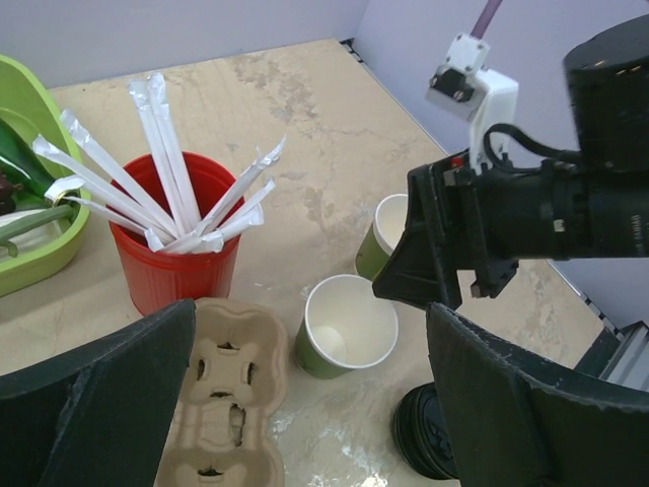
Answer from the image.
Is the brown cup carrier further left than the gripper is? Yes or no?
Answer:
yes
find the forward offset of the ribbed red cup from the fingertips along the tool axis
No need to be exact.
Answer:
Close to 12cm.
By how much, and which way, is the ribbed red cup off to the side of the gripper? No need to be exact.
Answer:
Probably 13cm left.
